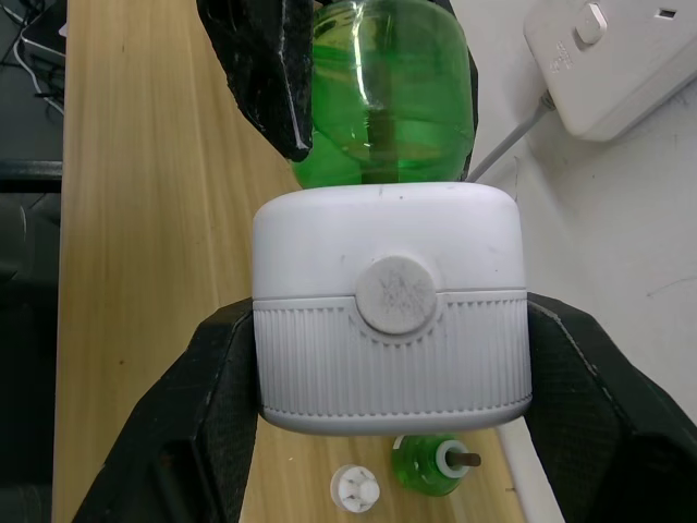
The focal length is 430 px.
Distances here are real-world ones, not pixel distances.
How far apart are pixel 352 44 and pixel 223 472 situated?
91mm

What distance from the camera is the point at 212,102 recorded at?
37.0 cm

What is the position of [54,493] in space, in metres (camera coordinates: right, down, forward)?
(-0.167, 0.132, 0.238)

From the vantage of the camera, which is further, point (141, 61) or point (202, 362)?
point (141, 61)

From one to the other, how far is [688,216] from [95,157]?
375 mm

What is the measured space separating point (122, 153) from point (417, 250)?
0.322 metres

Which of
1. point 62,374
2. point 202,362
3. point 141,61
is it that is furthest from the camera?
point 141,61

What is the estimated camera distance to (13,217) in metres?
0.397

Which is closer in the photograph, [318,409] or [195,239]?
[318,409]

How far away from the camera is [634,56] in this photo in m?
0.184

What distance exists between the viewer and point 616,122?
195 millimetres

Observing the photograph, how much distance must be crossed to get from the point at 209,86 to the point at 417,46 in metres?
0.328

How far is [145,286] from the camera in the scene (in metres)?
0.293

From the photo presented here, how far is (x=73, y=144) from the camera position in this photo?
0.314m

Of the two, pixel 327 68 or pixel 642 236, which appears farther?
pixel 642 236

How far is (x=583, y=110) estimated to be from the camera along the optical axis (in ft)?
0.685

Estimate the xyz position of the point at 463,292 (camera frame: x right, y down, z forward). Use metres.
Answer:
(0.020, 0.005, 0.073)

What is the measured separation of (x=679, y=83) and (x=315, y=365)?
0.192m

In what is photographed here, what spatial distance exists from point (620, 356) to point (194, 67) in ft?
1.336

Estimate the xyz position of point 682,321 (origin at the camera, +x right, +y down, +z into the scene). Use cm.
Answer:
(16.3, 3.0, 20.5)

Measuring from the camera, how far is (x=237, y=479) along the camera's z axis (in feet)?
0.236

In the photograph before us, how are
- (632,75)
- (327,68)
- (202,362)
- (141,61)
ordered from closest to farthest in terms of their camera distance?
1. (202,362)
2. (327,68)
3. (632,75)
4. (141,61)

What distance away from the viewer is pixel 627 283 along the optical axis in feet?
0.748
